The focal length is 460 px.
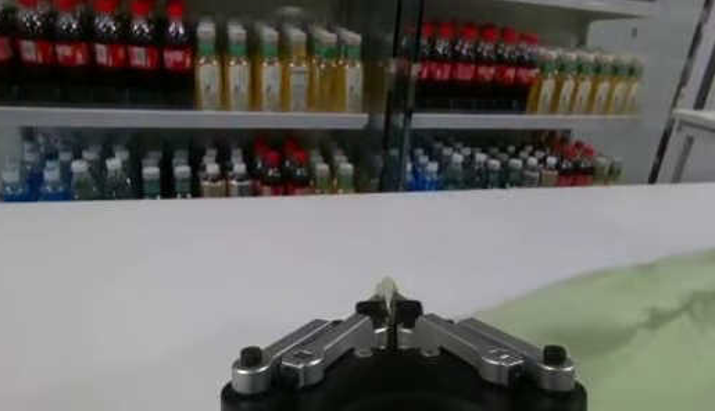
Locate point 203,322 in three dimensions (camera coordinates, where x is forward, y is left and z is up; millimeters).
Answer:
(308, 103, -78)

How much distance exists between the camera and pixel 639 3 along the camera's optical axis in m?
1.384

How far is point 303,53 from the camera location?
1.146 metres

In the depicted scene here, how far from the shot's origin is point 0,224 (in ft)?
1.262

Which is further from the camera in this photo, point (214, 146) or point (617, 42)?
point (617, 42)

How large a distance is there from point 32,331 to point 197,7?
3.986ft

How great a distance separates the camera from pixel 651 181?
154.4 cm

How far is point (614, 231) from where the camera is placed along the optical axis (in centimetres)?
50.0

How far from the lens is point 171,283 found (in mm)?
340

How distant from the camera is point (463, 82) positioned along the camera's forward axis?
4.305 feet

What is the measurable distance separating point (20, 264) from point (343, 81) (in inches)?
37.71

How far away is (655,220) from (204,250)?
0.507m

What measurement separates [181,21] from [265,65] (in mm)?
212

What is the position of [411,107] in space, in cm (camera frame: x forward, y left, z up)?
(117.3, -13.9, 25.2)

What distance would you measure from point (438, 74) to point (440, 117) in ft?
0.397

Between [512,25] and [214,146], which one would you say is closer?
[214,146]

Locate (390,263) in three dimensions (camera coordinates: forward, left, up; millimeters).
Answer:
(399, -29, -50)

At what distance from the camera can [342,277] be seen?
0.372 m

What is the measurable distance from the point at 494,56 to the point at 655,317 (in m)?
1.094

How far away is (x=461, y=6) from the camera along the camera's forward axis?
1.500 m

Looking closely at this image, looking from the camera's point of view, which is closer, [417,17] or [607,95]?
[417,17]

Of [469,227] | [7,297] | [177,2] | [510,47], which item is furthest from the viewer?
[510,47]

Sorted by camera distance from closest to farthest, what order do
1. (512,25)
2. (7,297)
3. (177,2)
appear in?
1. (7,297)
2. (177,2)
3. (512,25)
